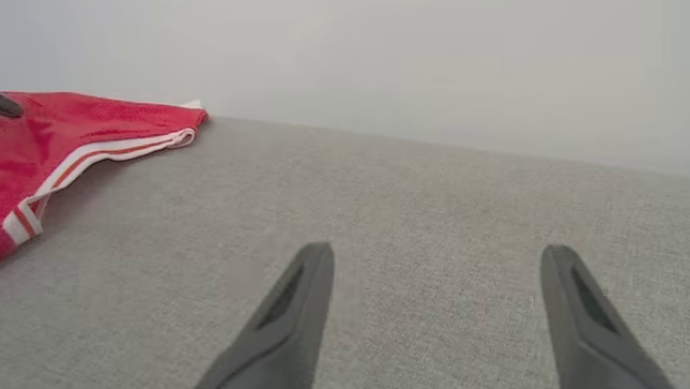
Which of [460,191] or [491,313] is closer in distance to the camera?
[491,313]

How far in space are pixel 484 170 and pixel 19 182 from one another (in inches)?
11.67

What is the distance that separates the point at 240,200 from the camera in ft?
1.138

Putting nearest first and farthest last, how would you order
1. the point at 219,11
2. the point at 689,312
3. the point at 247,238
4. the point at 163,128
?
the point at 689,312 → the point at 247,238 → the point at 163,128 → the point at 219,11

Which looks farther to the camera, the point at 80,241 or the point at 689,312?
the point at 80,241

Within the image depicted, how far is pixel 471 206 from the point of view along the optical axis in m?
0.305

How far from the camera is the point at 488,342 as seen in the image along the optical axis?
0.698ft

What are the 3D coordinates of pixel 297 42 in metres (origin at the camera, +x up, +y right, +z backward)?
(0.176, -0.054, -0.620)

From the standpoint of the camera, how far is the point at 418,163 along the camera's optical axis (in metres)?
0.368

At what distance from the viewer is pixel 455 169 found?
1.152ft

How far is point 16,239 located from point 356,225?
193 mm

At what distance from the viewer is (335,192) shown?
34.1cm

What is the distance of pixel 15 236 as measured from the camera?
1.075ft

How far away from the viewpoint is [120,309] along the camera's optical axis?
10.80 inches

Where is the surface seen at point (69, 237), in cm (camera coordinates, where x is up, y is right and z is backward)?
(-2.5, -16.3, -34.5)

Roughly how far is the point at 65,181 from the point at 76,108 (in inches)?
5.51

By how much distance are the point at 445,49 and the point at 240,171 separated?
276mm

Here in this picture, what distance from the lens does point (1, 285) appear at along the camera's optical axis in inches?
12.33

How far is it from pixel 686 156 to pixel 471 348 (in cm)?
41.2

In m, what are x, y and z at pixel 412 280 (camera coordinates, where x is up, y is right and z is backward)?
(-0.041, 0.032, -0.253)

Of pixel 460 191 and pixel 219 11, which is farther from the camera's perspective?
pixel 219 11

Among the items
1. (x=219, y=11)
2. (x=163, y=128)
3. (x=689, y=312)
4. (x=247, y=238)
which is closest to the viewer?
(x=689, y=312)

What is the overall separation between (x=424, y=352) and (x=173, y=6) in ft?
1.942
